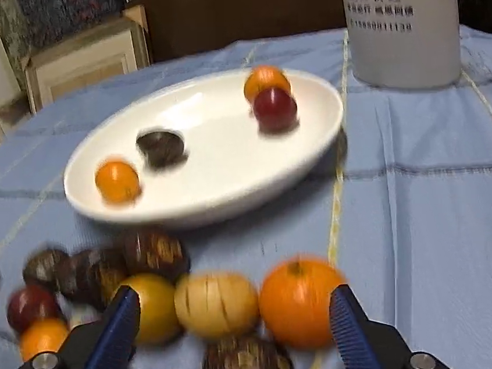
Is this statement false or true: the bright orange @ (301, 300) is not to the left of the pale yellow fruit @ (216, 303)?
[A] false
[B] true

[B]

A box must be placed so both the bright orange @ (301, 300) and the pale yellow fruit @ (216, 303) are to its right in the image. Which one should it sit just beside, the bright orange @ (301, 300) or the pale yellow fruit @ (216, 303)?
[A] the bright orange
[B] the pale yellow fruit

[B]

